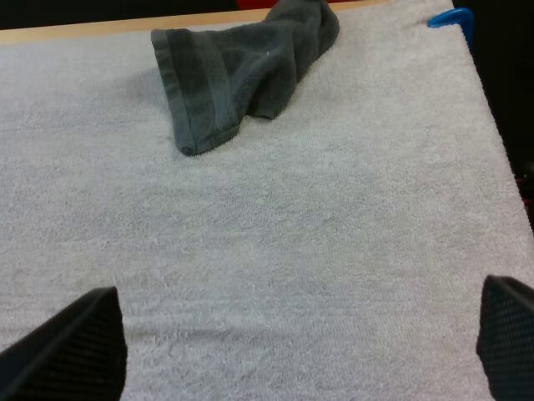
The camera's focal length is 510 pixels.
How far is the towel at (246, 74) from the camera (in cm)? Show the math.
Actual size ≈ 17.2 cm
Edge pixels: (166, 94), (316, 58)
Size in the image = √((316 - 166)² + (94 - 58)²) = 154 px
Depth = focal length · actual size / size in the image = 510 · 17.2 / 154 = 57.0 cm
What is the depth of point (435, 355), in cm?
33.2
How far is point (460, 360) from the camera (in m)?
0.33
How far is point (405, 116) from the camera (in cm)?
49.8
